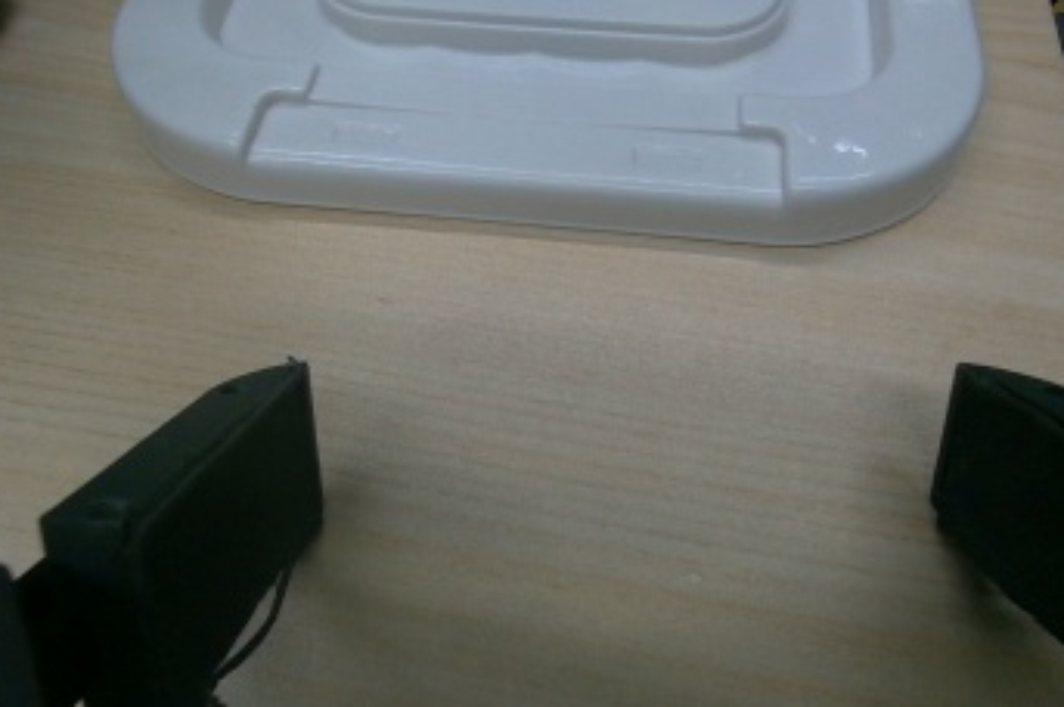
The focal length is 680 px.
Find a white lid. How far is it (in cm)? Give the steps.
Position in the image: (559, 113)
Opposite edges: (134, 108), (975, 108)
Apparent size = 975 - 134 = 841 px
Actual size ≈ 15.0 cm
Distance from the camera = focal length · actual size / apparent size = 680 · 15.0 / 841 = 12.1 cm
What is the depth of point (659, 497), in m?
0.100
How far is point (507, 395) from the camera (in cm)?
10.8
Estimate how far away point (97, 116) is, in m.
0.138
